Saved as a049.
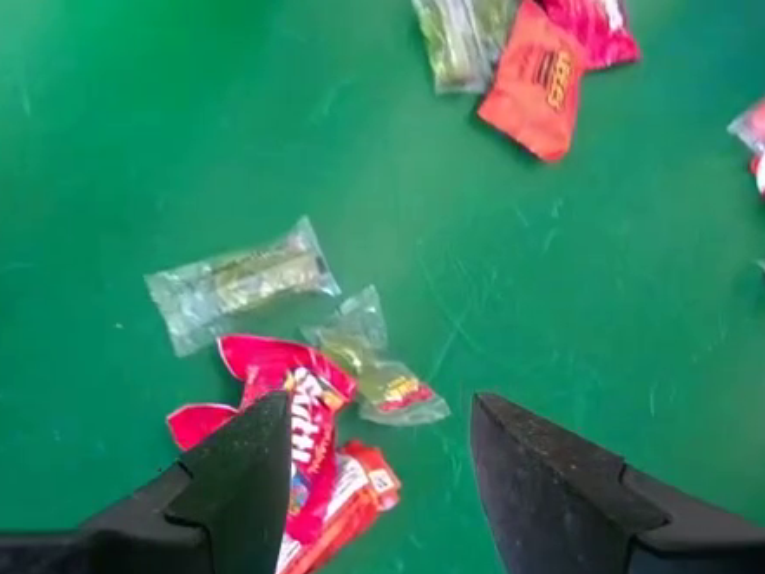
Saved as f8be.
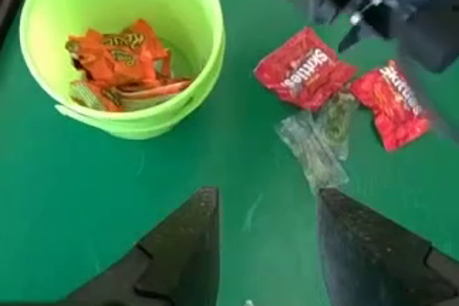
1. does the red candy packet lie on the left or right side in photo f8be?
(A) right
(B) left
(A) right
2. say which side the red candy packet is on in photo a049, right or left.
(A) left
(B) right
(B) right
